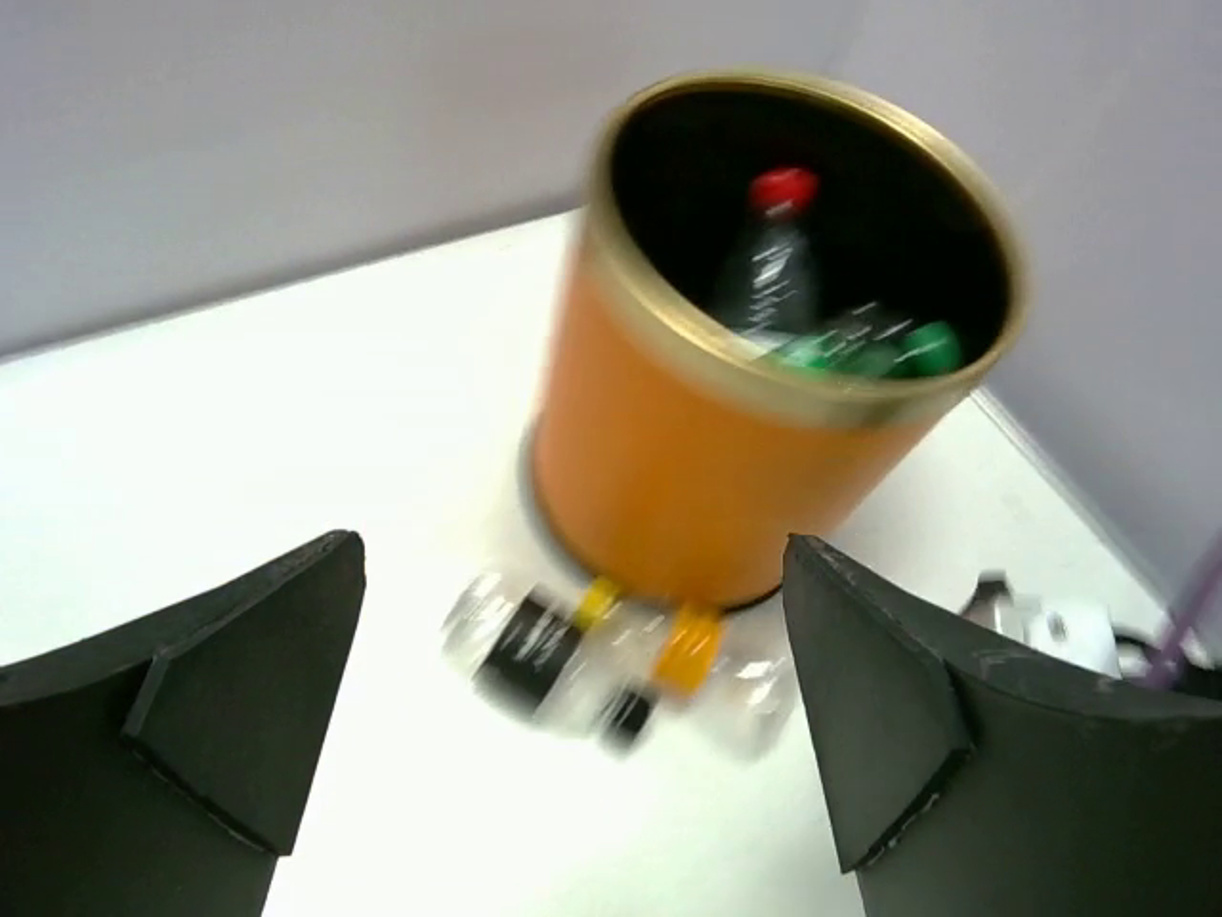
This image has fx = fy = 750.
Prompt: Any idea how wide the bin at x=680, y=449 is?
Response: 7.8 inches

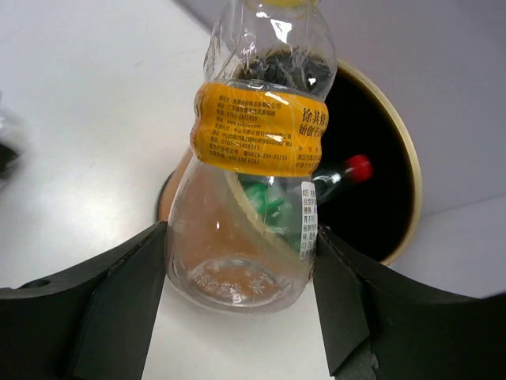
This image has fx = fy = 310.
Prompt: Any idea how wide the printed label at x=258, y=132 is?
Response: 1.2 inches

